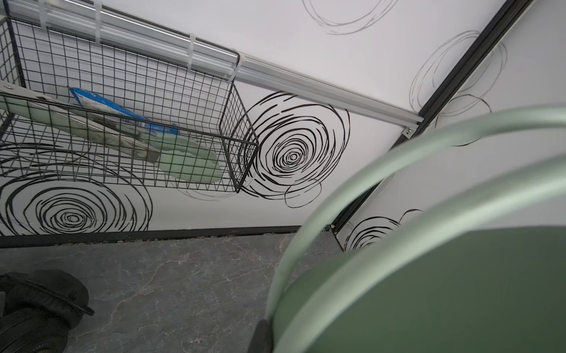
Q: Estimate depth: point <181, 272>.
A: 53.5 cm
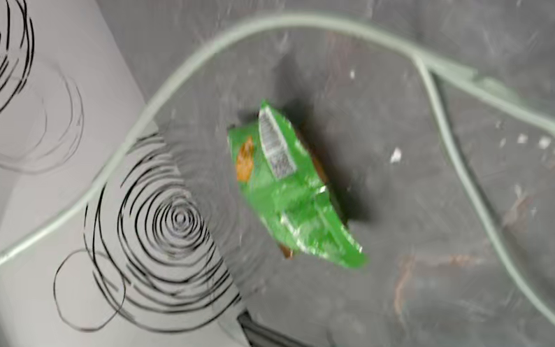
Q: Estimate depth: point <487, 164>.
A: 26.6 cm
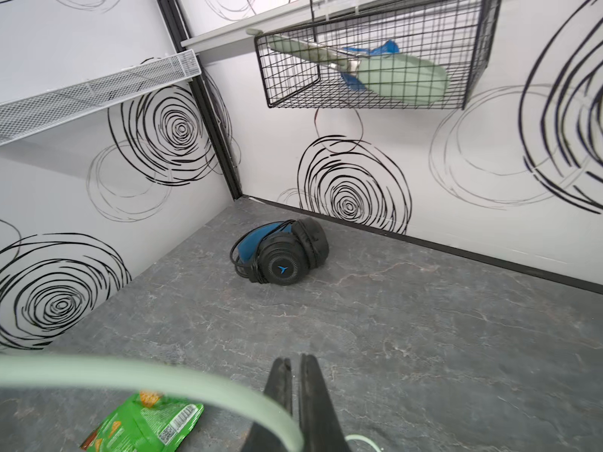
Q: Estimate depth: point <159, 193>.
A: 70.5 cm
